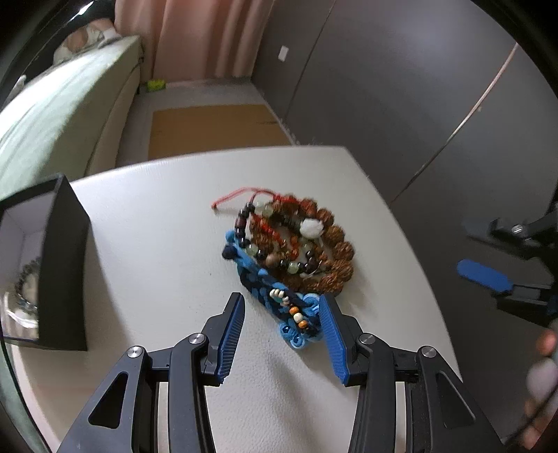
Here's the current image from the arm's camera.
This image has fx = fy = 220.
Q1. Please tell me the depth of the spot at pixel 347,216 as seen from the camera.
A1. Approx. 8.4 in

Q2. Distance to the spot at pixel 325,90 exceeds distance to the spot at pixel 275,354 by how much?
A2. Approx. 22.4 in

Q3. the depth at the spot at pixel 222,363?
A3. Approx. 2.6 in

Q4. Could you estimate how far the spot at pixel 229,381 is from the camera?
A4. Approx. 4.6 in

Q5. Can you tell how far the spot at pixel 165,241 is from the camera?
A5. Approx. 5.9 in

Q6. Depth reading at the spot at pixel 377,278?
A6. Approx. 7.3 in

Q7. Distance, the spot at pixel 275,354 to the spot at pixel 165,241?
A7. Approx. 4.7 in

